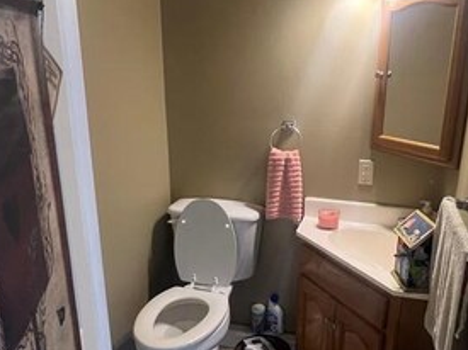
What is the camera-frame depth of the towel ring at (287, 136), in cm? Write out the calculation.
Edge pixels: (270, 135), (302, 135)
True span across the view ≈ 15.2 cm
Apparent span = 302 − 270 = 32 px
Focal length ≈ 420 px
Depth = focal length × true span / apparent span = 420 × 15.2 / 32 = 199.5 cm
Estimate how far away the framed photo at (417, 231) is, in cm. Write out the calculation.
Edge pixels: (400, 242), (430, 217)
True span across the view ≈ 14.6 cm
Apparent span = √((430 − 400)² + (242 − 217)²) = 39 px
Depth = focal length × true span / apparent span = 420 × 14.6 / 39 = 157.2 cm
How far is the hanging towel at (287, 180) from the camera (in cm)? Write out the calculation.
Edge pixels: (288, 149), (284, 220)
True span across the view ≈ 34.0 cm
Apparent span = √((288 − 284)² + (220 − 149)²) = 71 px
Depth = focal length × true span / apparent span = 420 × 34.0 / 71 = 201.1 cm
